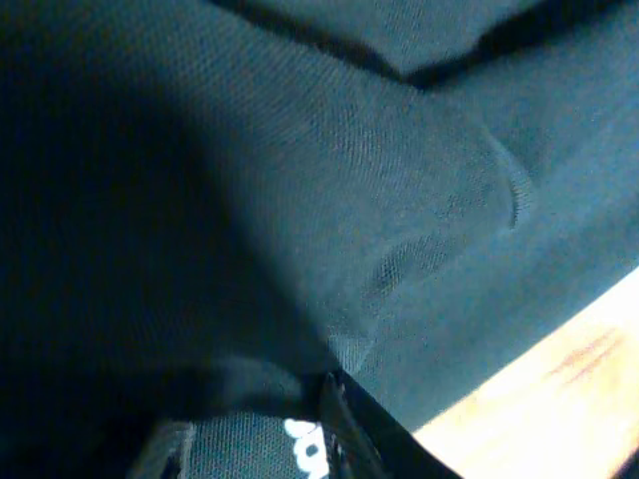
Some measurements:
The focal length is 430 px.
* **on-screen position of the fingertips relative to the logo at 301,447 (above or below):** Above.
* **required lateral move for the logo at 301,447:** Right.
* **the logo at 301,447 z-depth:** 106 millimetres.
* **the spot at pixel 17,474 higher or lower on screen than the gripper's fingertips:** Lower.
